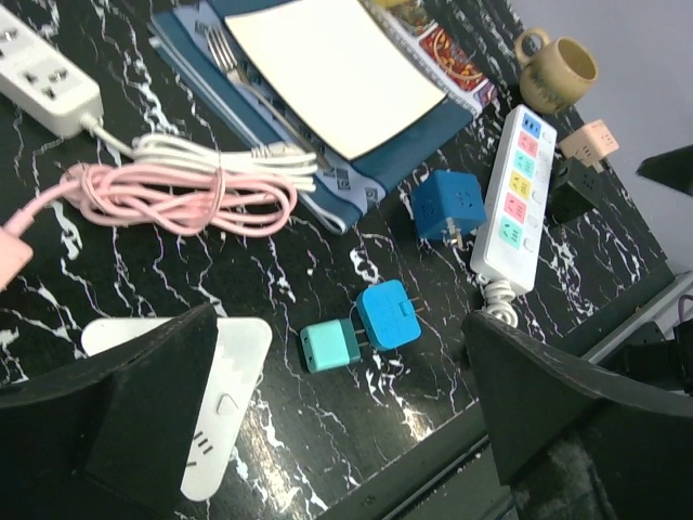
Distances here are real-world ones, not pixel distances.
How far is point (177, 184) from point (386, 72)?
0.324m

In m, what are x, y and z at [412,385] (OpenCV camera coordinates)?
(0.065, 0.123, 0.428)

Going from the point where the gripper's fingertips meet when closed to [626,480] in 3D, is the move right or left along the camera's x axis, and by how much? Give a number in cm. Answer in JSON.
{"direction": "right", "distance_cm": 4.7}

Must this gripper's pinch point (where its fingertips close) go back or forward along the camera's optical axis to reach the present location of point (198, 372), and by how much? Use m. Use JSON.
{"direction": "back", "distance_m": 0.019}

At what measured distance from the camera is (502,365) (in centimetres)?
11.6

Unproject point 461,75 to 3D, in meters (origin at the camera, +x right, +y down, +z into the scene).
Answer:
(0.173, -0.286, 0.636)

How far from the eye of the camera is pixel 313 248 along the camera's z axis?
1.428ft

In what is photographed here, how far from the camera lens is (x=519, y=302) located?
533mm

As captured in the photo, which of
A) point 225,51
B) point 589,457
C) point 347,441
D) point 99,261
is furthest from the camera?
point 225,51

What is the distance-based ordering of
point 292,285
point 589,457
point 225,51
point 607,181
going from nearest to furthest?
point 589,457, point 292,285, point 225,51, point 607,181

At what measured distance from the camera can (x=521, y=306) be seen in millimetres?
532

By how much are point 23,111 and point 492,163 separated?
54.7 cm

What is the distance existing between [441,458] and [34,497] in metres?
0.411

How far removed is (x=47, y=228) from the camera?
337 millimetres

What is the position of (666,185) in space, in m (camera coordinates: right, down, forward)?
(0.241, -0.059, 0.316)

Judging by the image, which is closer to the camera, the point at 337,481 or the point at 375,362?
the point at 337,481

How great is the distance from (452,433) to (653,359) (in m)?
0.297

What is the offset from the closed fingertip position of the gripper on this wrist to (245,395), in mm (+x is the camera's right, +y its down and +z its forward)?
(-76, 80, 168)

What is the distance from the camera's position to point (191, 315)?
13.0 cm

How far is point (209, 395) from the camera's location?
1.020 feet

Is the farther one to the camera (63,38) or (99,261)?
(63,38)

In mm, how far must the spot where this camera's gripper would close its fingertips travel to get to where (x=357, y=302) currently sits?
279

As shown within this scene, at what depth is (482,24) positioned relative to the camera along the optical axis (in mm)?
727

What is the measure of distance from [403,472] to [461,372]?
0.125 meters

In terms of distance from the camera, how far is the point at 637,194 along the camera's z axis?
29.72 inches

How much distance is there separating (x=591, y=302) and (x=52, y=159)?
0.659 metres

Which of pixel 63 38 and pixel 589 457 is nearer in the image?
pixel 589 457
